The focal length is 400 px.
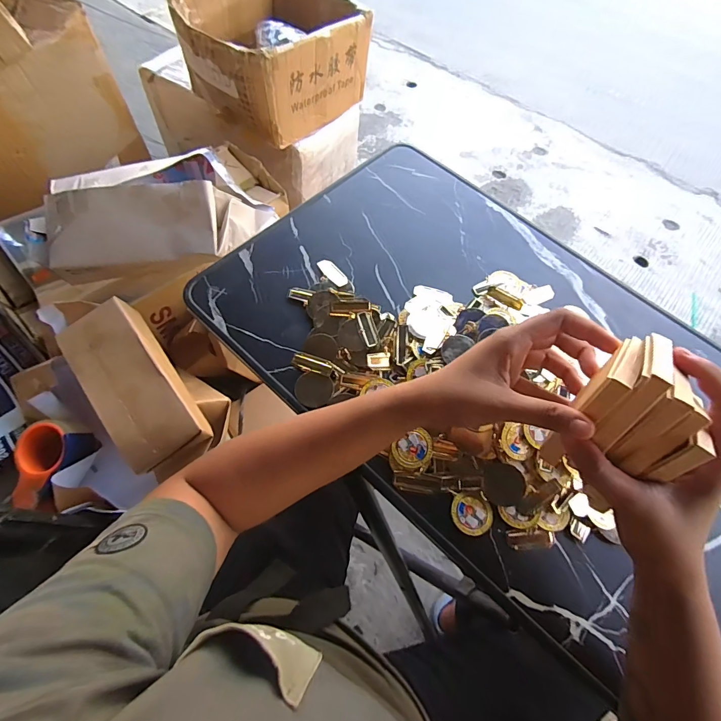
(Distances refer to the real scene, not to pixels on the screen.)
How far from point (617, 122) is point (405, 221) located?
2.110 metres

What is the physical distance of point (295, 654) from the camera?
0.810 ft

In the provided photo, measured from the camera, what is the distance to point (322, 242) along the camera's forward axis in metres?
0.479

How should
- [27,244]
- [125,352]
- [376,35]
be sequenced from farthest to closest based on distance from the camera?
[376,35], [27,244], [125,352]

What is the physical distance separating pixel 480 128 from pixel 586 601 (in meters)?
2.093

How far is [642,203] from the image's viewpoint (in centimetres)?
168.1

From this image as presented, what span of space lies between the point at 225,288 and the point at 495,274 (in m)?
0.316

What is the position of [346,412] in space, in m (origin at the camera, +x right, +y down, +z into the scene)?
(-0.012, 0.042, 0.315)

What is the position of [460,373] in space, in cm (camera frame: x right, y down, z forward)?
(7.3, 0.9, 28.6)

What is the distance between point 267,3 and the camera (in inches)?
41.47

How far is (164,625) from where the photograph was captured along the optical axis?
0.226 m

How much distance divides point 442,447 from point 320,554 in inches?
10.99

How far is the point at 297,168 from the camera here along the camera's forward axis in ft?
3.552

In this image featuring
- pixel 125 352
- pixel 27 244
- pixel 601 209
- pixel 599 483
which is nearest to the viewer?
pixel 599 483

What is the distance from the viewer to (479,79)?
206.3 centimetres

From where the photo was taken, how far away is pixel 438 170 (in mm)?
561

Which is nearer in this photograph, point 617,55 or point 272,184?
point 272,184

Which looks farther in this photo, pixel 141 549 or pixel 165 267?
pixel 165 267

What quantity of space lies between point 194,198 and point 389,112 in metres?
1.594

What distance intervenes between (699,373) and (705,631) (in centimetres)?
16.3

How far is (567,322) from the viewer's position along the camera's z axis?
283 mm

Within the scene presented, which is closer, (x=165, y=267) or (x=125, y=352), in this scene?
(x=125, y=352)

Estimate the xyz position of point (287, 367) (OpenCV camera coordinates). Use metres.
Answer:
(-0.074, 0.007, 0.404)
